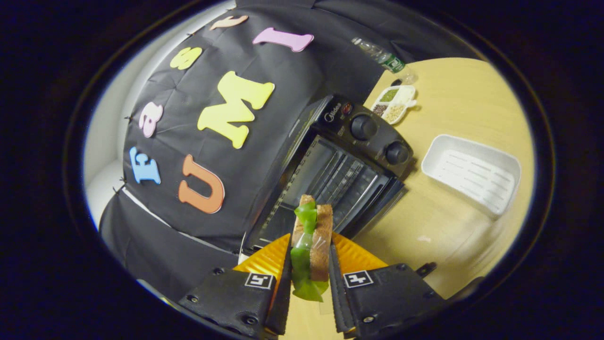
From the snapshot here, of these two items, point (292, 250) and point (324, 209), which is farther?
point (324, 209)

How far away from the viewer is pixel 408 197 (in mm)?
215

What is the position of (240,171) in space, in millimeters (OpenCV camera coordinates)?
(-300, -12, 677)

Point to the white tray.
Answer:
(472,173)

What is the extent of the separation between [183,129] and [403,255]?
996mm

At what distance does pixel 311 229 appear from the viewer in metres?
0.117

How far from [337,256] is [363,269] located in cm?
2.4

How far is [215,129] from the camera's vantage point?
2.036 feet

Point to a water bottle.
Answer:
(385, 57)

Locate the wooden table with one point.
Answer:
(448, 226)

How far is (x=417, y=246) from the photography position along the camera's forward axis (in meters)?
0.150

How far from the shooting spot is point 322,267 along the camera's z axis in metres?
0.096

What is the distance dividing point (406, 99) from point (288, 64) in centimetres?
51.0

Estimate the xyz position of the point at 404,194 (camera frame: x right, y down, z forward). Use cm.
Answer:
(18.2, 4.3, 22.7)

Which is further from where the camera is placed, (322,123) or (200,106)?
(200,106)

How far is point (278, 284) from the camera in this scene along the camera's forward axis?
6.1 cm

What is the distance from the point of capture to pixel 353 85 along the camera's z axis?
53.9cm

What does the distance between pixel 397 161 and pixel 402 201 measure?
8.6 cm

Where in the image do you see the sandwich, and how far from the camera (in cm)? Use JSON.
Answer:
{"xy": [311, 241], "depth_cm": 11.1}

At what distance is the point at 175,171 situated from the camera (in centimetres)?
64.4

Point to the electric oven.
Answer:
(339, 165)

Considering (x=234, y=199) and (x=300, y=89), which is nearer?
(x=300, y=89)
